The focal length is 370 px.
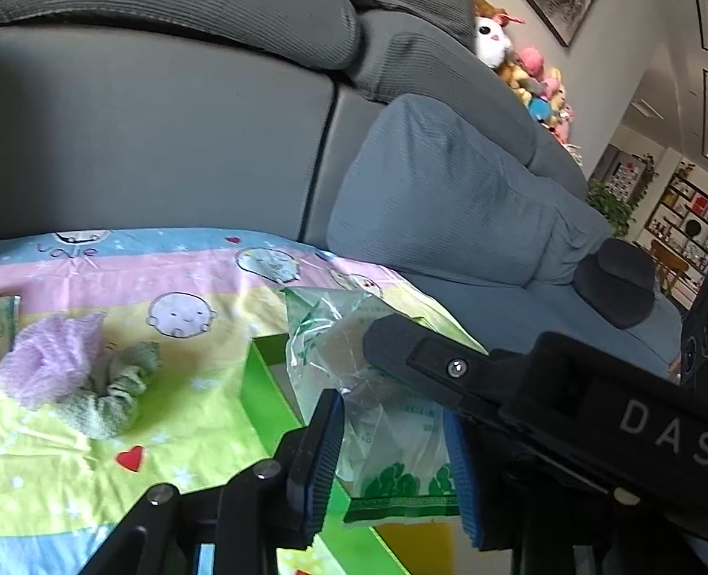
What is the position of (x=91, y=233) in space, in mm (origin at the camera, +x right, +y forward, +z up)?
(-405, 453, 88)

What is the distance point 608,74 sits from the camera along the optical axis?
1354 millimetres

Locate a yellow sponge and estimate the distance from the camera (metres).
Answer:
(418, 550), 0.205 metres

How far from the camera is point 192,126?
20.22 inches

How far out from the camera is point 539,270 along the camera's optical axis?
108.0 centimetres

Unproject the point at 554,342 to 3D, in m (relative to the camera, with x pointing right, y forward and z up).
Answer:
(0.035, 0.057, -0.009)

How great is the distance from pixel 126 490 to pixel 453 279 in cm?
71.1

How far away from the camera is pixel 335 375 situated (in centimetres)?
11.4

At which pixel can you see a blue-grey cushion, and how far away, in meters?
(457, 198), 0.638 meters

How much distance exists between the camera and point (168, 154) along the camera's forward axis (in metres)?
0.508

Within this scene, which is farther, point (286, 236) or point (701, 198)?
point (701, 198)

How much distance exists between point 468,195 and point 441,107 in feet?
0.578

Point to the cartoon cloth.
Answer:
[98,484]

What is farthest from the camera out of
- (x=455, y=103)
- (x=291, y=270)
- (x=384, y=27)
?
(x=455, y=103)

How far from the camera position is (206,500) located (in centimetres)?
7.1

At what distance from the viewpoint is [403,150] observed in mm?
589

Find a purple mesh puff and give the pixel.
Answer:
[48, 356]

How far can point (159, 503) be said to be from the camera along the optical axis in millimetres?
63

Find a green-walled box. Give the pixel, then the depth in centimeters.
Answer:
(259, 389), 25.7 centimeters

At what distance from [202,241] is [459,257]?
0.486m

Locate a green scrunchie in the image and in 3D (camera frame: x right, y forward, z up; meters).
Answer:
(111, 395), at (-0.187, 0.225, -0.077)

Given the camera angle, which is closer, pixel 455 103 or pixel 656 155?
pixel 455 103

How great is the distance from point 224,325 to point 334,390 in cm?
30.4
